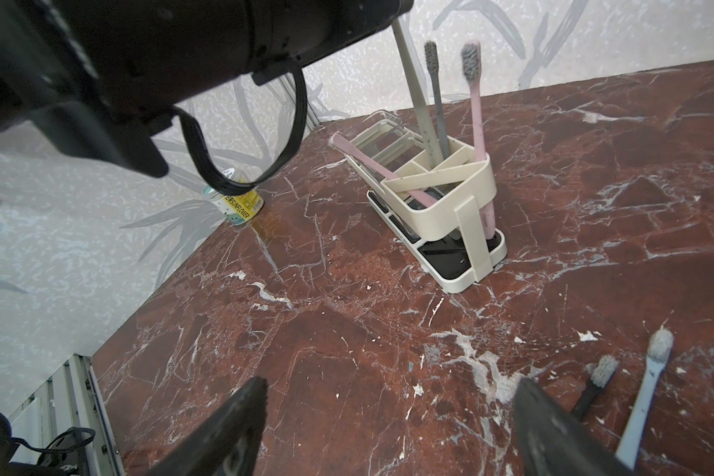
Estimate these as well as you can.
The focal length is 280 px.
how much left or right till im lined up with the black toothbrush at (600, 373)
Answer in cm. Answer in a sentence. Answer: Laterally, the black toothbrush at (600, 373) lies away from the gripper tips by 14.5 centimetres to the right.
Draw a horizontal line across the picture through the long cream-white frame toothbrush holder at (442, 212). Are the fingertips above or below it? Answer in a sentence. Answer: The fingertips appear below the long cream-white frame toothbrush holder at (442, 212) in the picture.
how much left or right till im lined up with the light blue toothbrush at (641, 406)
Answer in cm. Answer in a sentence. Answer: Laterally, the light blue toothbrush at (641, 406) lies away from the gripper tips by 16.4 centimetres to the right.
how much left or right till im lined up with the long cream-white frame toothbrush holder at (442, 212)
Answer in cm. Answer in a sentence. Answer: Laterally, the long cream-white frame toothbrush holder at (442, 212) lies away from the gripper tips by 4.2 centimetres to the right.
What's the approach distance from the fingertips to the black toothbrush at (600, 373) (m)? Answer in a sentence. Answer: To be level with the black toothbrush at (600, 373), the gripper must still advance 0.069 metres.
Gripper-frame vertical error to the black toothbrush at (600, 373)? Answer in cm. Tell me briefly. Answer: Move the gripper 8.0 centimetres down.
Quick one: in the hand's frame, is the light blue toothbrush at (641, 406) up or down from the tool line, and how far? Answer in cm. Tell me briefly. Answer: The gripper should go 8.8 centimetres down.
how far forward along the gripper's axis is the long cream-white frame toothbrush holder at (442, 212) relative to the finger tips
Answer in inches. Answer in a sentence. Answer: The approach-axis offset between the TCP and the long cream-white frame toothbrush holder at (442, 212) is 5.6 inches.
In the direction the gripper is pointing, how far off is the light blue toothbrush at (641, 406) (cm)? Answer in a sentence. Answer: The forward distance from the fingertips along the tool axis to the light blue toothbrush at (641, 406) is 5.3 centimetres.
